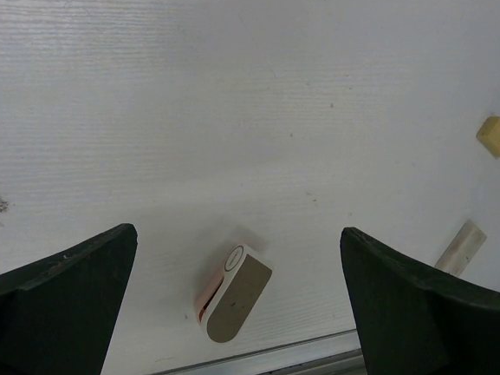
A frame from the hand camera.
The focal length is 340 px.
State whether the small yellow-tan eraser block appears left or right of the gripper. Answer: right
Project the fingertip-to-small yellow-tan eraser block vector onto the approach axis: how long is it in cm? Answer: 14.5
